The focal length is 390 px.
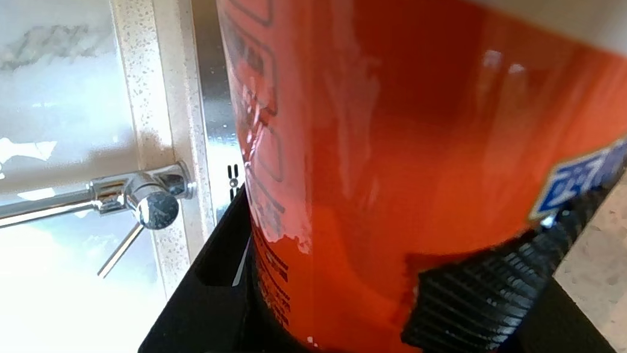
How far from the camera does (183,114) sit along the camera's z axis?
1.599ft

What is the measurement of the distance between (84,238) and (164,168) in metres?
0.134

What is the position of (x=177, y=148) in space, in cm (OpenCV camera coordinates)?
(-17.9, -3.7, 52.3)

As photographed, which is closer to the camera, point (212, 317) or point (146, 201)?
point (212, 317)

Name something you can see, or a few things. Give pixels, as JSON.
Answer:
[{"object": "orange bottle", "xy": [417, 148]}]

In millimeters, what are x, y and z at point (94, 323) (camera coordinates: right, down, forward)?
(-296, 200, 531)

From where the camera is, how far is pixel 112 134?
1.617ft

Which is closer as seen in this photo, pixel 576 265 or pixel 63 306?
pixel 576 265

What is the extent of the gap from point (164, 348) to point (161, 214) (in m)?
0.408

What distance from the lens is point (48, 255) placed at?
0.479m

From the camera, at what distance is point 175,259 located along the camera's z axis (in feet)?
1.896

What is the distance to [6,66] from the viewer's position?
0.418 m

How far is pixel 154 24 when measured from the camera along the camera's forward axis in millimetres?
480

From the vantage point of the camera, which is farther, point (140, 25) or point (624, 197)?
point (140, 25)

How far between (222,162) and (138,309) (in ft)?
0.848

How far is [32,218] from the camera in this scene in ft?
1.424

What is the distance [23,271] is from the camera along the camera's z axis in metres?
0.468

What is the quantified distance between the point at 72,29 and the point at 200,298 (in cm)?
47.7
